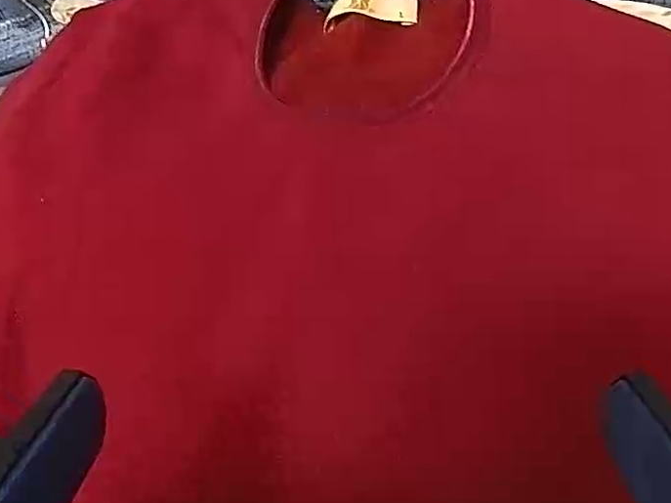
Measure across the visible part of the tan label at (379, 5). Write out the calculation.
Physical size ≈ 4.1 cm
Opposite edges: (332, 3), (418, 7)
Size in pixels = √((418 − 332)² + (7 − 3)²) = 86 px
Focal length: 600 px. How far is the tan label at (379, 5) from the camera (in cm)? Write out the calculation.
Depth = focal length × physical size / size in pixels = 600 × 4.1 / 86 = 28.6 cm
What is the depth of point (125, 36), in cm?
25.8
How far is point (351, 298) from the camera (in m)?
0.171
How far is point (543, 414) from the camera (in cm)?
14.4
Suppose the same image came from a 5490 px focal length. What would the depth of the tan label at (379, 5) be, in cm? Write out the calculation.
Depth = focal length × physical size / size in pixels = 5490 × 4.1 / 86 = 261.7 cm
